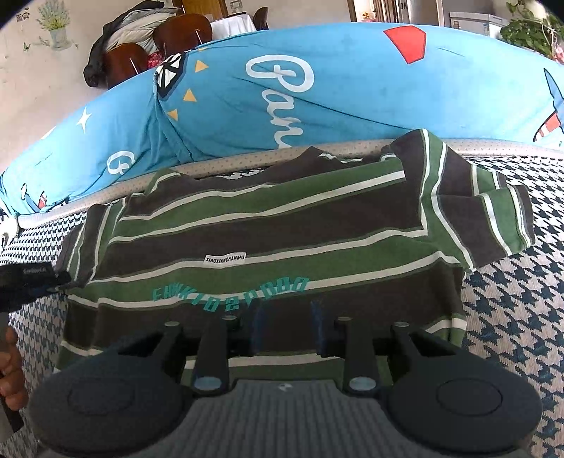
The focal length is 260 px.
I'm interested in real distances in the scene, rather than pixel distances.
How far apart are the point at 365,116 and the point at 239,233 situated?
21.6 centimetres

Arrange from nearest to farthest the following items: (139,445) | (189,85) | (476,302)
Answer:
(139,445)
(476,302)
(189,85)

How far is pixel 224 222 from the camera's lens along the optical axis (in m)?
0.248

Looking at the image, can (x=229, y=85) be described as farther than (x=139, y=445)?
Yes

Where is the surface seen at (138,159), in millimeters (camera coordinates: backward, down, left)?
(-364, -139, 236)

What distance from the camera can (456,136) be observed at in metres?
0.280

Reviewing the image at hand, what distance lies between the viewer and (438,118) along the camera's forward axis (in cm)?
27.5

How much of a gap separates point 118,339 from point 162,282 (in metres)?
0.068

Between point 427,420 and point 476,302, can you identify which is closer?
point 427,420

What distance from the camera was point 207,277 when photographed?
0.700ft

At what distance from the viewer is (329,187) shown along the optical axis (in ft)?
0.767

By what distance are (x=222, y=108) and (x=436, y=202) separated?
0.281 metres

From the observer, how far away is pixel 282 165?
0.271 metres

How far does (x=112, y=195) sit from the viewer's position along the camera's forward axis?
370 millimetres

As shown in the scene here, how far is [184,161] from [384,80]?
0.296 metres

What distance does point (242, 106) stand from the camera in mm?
307

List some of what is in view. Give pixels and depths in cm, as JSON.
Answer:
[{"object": "shirt", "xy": [267, 229], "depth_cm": 23.1}, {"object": "blue sheet", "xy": [317, 87], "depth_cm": 28.3}]

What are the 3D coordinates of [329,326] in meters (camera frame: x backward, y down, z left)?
(-0.096, 0.031, -0.017)
